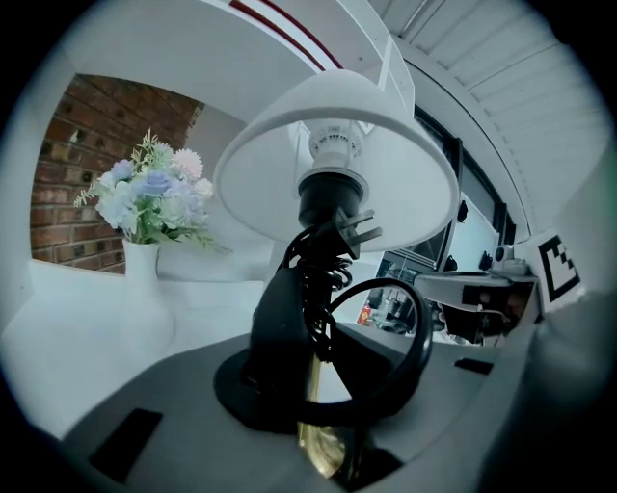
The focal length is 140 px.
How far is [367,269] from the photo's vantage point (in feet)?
1.58

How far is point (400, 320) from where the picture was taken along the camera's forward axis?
127.3cm

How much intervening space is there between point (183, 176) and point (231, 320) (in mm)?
335

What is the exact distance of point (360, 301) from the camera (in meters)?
0.49

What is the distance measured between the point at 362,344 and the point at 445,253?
158.1cm

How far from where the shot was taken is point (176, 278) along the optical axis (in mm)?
280

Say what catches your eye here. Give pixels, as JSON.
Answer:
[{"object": "white vase", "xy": [141, 288]}]

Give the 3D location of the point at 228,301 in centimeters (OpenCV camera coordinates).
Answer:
(-23.4, 15.5, 37.2)

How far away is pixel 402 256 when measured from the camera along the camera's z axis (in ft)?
3.41

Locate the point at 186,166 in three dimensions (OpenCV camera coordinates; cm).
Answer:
(-19.4, -12.9, 16.9)

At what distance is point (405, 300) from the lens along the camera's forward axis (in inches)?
54.00

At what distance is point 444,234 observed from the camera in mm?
1084

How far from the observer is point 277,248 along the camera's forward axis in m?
0.41
